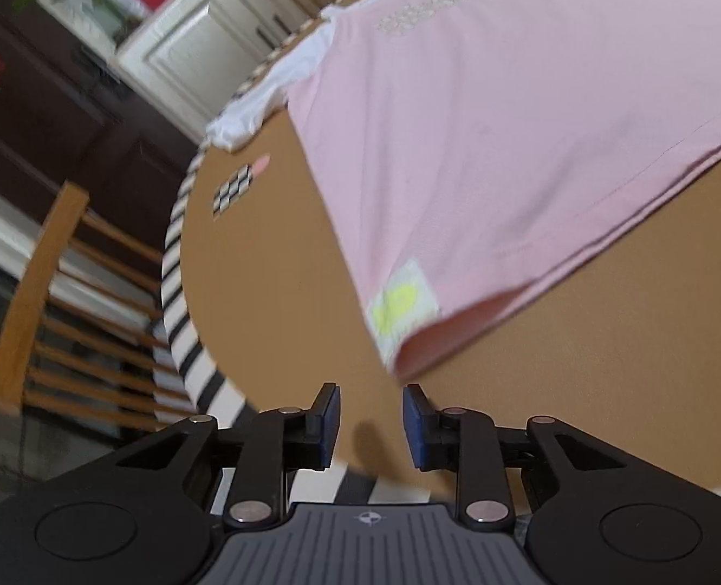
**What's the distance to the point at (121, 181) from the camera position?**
Approximately 1692 millimeters

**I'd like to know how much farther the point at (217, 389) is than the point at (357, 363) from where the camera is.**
Approximately 54 millimeters

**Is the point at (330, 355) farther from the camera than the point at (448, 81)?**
No

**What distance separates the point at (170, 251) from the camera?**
Approximately 421 millimeters

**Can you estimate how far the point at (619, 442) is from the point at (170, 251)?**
Approximately 442 millimeters

